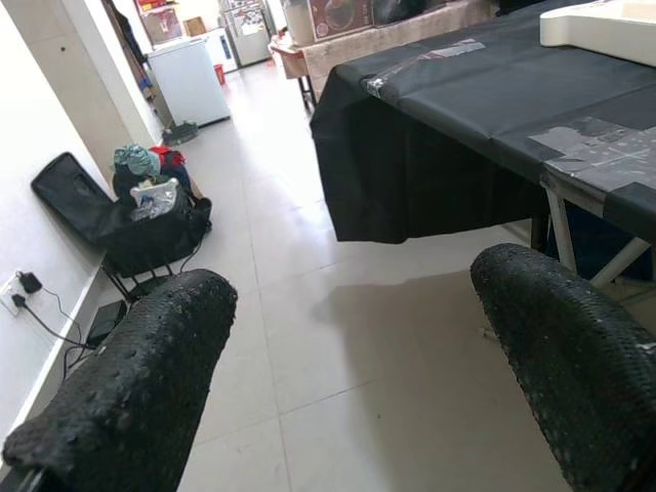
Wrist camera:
Tell me the distance from the camera to pixel column 603, row 91. 353 mm.
Tell me how far it is between pixel column 195, row 367 and pixel column 603, row 91. 406 mm.
Depth estimate for pixel column 640, row 224, please. 219 mm.
how far away is pixel column 35, row 370 from the camera in this shot 1151 mm.
How far does pixel column 31, row 401 lie from the point of view of this shot? 1098 mm.
From the camera's point of view, how much farther is pixel column 339, row 181 than pixel column 195, row 367? 827 mm.
Report the depth value at pixel column 560, row 366. 71 mm.
Tell me how far it is between pixel column 35, row 370 and pixel column 640, row 224. 1394 mm.
